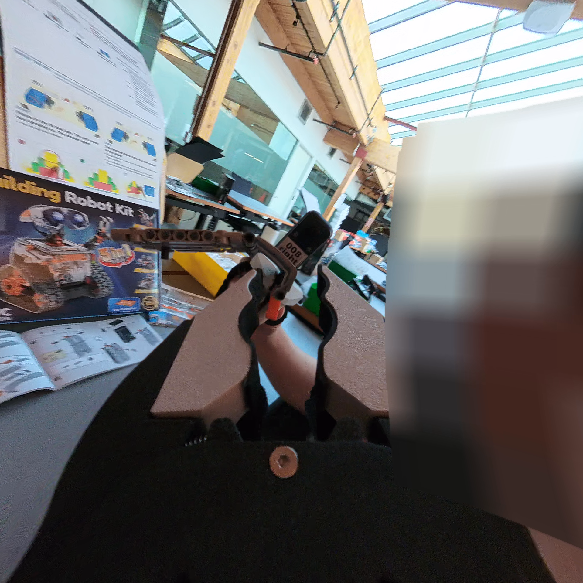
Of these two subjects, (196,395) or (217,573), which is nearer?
(217,573)

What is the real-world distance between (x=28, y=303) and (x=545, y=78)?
8161 mm

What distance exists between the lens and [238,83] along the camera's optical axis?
14.470ft

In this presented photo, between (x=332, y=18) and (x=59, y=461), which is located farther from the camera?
(x=332, y=18)

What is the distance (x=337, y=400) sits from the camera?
68 millimetres

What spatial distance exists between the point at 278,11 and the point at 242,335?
5.986m

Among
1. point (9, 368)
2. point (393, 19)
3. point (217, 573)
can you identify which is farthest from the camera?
point (393, 19)

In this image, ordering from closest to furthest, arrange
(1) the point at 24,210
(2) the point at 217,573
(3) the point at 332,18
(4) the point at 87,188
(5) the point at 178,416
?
1. (2) the point at 217,573
2. (5) the point at 178,416
3. (1) the point at 24,210
4. (4) the point at 87,188
5. (3) the point at 332,18

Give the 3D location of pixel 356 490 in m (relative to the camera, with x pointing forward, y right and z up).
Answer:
(0.046, 0.012, -0.037)

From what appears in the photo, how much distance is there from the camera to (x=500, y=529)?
0.146 feet

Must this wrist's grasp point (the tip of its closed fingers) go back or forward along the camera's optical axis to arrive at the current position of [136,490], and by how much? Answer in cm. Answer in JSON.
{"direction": "back", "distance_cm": 10.6}

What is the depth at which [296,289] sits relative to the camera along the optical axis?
233 mm

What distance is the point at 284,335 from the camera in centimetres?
41.2

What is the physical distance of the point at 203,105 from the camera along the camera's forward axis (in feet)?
9.408

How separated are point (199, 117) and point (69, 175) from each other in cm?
313.7

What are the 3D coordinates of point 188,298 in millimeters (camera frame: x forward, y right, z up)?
(688, -289, -20)

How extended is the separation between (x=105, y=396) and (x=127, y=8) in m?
5.282

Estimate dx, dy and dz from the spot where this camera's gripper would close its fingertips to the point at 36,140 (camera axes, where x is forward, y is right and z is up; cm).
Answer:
(26.2, -43.2, 24.2)

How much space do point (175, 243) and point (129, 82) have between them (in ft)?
2.095

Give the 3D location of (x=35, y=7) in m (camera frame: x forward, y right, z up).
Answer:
(0.393, -0.412, 0.456)

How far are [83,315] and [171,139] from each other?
4627 mm

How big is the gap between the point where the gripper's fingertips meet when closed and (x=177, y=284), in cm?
66.8

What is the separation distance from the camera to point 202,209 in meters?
2.283

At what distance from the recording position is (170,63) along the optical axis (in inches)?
136.29

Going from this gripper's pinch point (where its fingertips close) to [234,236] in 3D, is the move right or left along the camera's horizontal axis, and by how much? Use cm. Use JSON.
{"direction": "left", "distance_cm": 3.4}

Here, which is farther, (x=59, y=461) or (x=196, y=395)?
(x=59, y=461)

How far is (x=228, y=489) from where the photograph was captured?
0.046 metres
